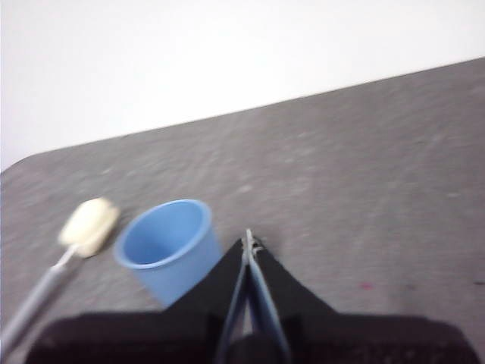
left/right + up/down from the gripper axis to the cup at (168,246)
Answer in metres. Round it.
0.08 left, 0.11 down
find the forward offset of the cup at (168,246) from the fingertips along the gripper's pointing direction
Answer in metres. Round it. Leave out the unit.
0.18
